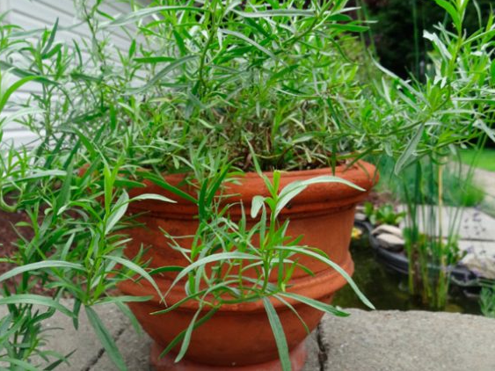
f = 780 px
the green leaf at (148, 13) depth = 78.0 centimeters
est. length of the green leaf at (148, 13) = 10.0 centimeters
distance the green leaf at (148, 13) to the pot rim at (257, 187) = 24.1 centimeters
